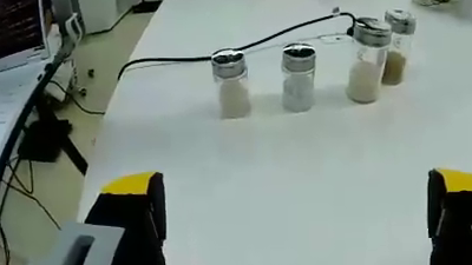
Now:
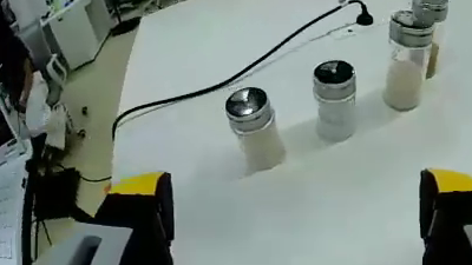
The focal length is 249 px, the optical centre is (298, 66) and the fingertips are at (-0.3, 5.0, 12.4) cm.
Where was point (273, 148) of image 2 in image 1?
[242, 102]
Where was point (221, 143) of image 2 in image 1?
[204, 97]
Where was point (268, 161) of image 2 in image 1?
[236, 112]
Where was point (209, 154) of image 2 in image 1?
[193, 104]
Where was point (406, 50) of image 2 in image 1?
[369, 51]
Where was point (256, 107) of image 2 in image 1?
[234, 60]
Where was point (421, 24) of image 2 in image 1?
[381, 28]
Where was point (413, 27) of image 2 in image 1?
[373, 29]
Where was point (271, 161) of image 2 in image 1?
[239, 113]
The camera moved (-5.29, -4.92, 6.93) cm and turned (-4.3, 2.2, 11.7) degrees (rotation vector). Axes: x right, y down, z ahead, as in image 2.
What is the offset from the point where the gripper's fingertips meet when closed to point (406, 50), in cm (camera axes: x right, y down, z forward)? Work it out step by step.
In image 1: (369, 51)
Lens distortion: too large to triangulate
Depth: about 25.7 cm
Right of the camera: about 12.0 cm
Down from the camera: about -1.8 cm
Offset = (right, down, depth) - fingertips = (12.0, -1.8, 25.7) - (-0.3, 5.0, 12.4) = (12.3, -6.8, 13.3) cm
Between the fingers? no
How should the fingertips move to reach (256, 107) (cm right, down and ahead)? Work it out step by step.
In image 1: (234, 60)
Lens distortion: small
Without the rotation = (234, 60) rotated by (4.3, -2.2, -11.7) degrees = (222, 55)
Disparity in y = 55 - 107 = -52 px
Pixels from centre = 55 - 66 = -11 px
Depth = (focal length * move down - pixels from centre * move ahead) / disparity = (249 * (-4.92) - (-11) * 6.93) / (-52) = (-1225.08 - (-76.23)) / (-52) = -1148.85 / (-52) = 22.1 cm
Right of the camera = (x - centre x) * depth / focal length = (256 - 298) * 22.1 / 249 = -3.7 cm
Down from the camera = (y - centre y) * depth / focal length = (107 - 66) * 22.1 / 249 = 3.6 cm
Offset = (right, down, depth) - fingertips = (-3.7, 3.6, 22.1) - (-0.3, 5.0, 12.4) = (-3.4, -1.4, 9.7) cm
Between the fingers? no
